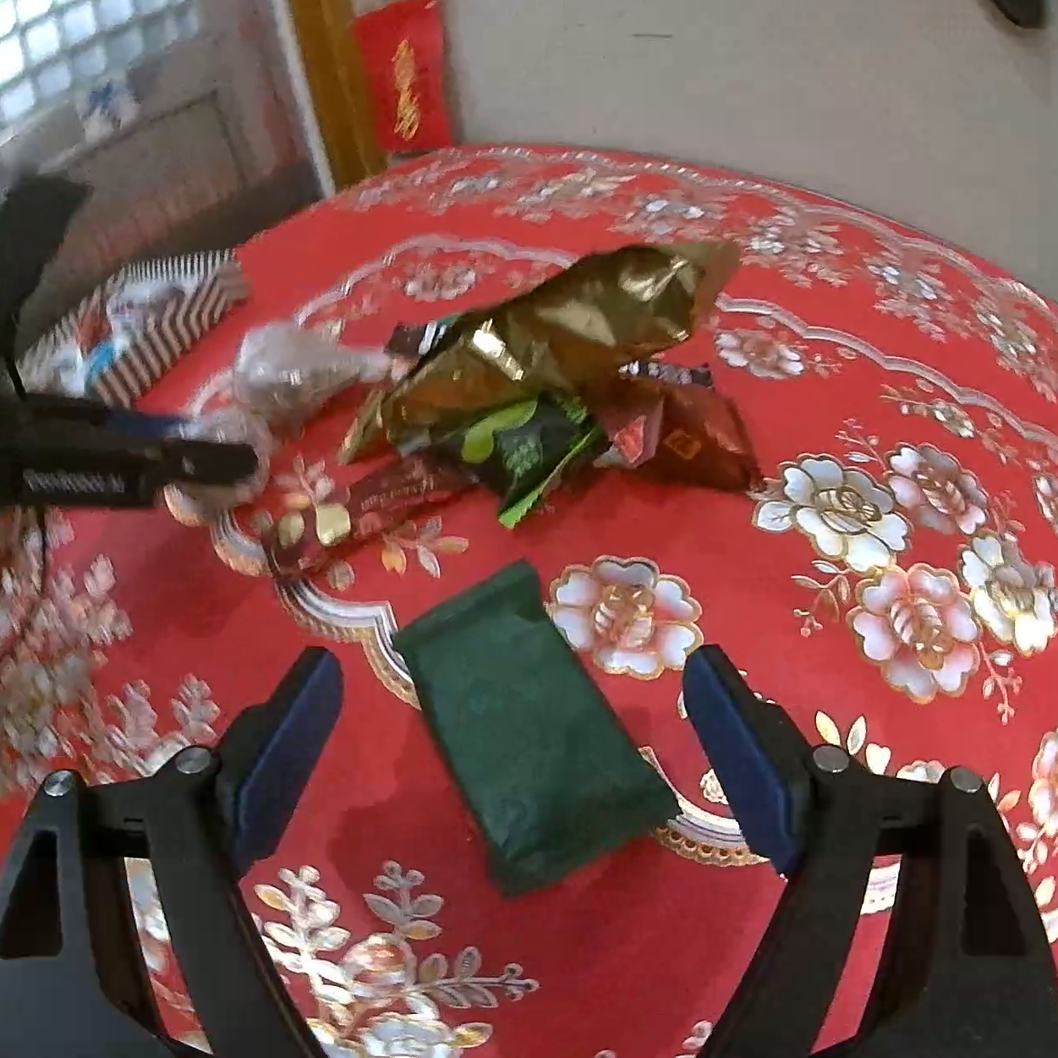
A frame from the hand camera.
Moving the red embroidered cloth at (943, 578) toward the striped box at (210, 276): is that a move to the left or to the right in this view?
left

Which horizontal direction in the frame leads the striped box at (210, 276) to the plain dark green packet?
right

quick one: does the gold wrapper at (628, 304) move right or left to get to the red embroidered cloth at (943, 578)?
right

Looking at the gripper camera image, is the gold wrapper wider than 8 cm? True or false?
False

Taking the plain dark green packet as the starting point, is the red embroidered cloth at (943, 578) up or down in the frame?
up

To reach the striped box at (210, 276), which is stationary, would the gold wrapper move closer to the camera or farther from the camera?
farther

